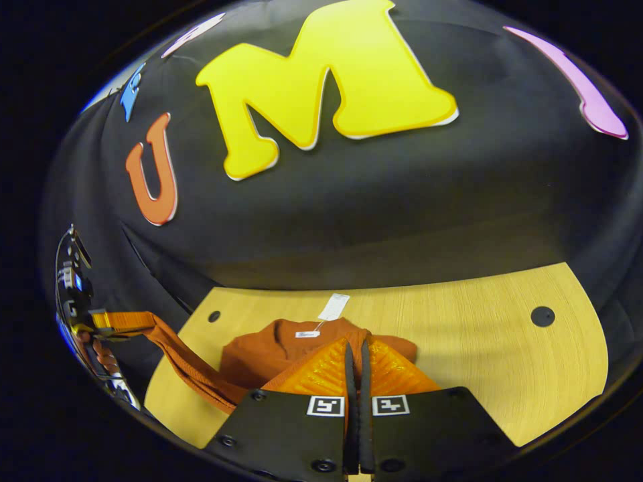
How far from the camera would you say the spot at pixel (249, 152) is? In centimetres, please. 30.1 cm
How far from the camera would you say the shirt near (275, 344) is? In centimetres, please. 40.3 cm
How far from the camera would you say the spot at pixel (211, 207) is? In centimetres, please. 39.6 cm
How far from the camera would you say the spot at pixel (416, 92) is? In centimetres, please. 18.2 cm
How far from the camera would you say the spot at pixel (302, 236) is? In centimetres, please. 38.1 cm
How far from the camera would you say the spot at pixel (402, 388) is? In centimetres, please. 6.9 cm
